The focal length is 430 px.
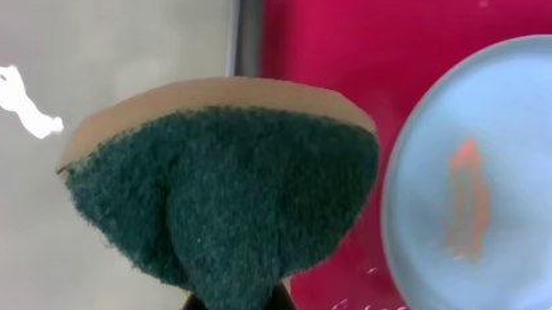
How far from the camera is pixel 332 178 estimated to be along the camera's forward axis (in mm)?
78

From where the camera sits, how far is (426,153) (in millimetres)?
255

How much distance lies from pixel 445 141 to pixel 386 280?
0.09m

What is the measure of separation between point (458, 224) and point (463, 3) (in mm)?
128

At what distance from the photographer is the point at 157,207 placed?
0.07 m

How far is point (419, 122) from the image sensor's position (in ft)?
0.83

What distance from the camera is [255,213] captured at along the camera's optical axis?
75 mm

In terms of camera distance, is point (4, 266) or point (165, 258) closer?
point (165, 258)

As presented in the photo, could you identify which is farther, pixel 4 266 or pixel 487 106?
pixel 487 106

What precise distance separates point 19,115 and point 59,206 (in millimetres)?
51

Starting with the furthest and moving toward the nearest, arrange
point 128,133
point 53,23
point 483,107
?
1. point 483,107
2. point 53,23
3. point 128,133

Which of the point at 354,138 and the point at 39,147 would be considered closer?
the point at 354,138

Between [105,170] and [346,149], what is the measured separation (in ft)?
0.14

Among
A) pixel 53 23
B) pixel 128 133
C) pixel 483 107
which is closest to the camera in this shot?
pixel 128 133

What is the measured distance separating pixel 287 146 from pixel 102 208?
3.3 cm

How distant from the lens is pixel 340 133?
76mm

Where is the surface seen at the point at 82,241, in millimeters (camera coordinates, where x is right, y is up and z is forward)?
(-103, -46, 222)

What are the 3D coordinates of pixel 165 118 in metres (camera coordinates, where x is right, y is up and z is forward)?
(-0.019, 0.006, 0.071)

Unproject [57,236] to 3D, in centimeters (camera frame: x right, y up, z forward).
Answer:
(-11.5, -4.3, 21.9)

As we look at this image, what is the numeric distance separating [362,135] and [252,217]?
0.95 inches

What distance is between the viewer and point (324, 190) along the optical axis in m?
0.08

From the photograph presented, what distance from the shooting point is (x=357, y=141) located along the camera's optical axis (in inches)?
3.04

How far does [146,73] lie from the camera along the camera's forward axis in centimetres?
21.9
